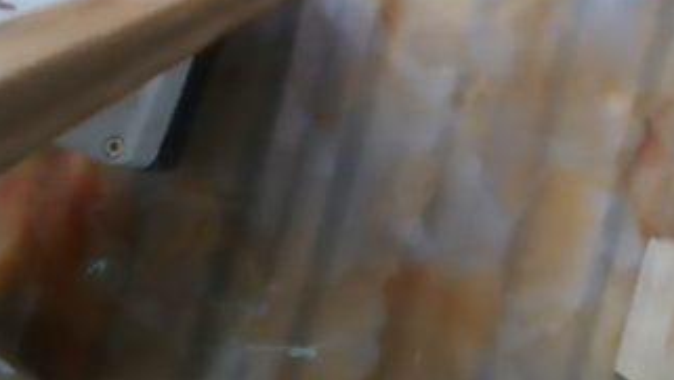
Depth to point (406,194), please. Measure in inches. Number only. 16.0
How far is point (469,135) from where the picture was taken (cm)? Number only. 40.6
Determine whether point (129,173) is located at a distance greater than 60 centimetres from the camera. no
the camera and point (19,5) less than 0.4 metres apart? yes
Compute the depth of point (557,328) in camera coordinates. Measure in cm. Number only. 40.4
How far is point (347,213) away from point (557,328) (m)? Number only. 0.104
